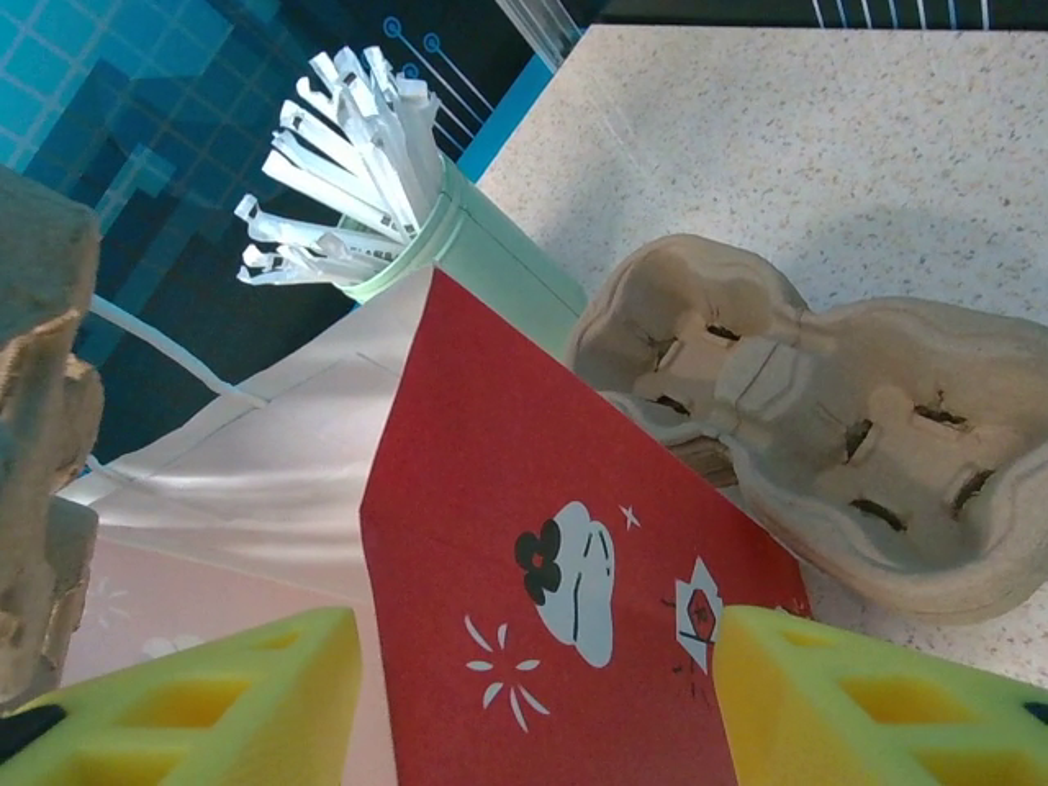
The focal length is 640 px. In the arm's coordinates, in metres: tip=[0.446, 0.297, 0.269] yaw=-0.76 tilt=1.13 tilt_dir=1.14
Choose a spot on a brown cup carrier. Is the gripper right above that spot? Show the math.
Brown cup carrier: at (878, 426)
Going straight down, the gripper lands at: (880, 742)
Gap right in the picture ≈ 0.041 m
Gap up in the picture ≈ 0.112 m
Picture right, in the arm's axes = (cos(yaw), sin(yaw)) = (cos(-0.76), sin(-0.76)) = (0.725, -0.689)
Picture up, in the arm's axes = (-sin(yaw), cos(yaw)) = (0.689, 0.725)
Move = gap right × picture right + gap up × picture up = 0.041 × (0.725, -0.689) + 0.112 × (0.689, 0.725) = (0.107, 0.053) m
Target = tip + move = (0.446, 0.297) + (0.107, 0.053) = (0.553, 0.350) m
Distance to move = √(0.107² + 0.053²) = 0.119 m
Lined up (within 0.02 m)? 0.119 ≥ 0.02, so no
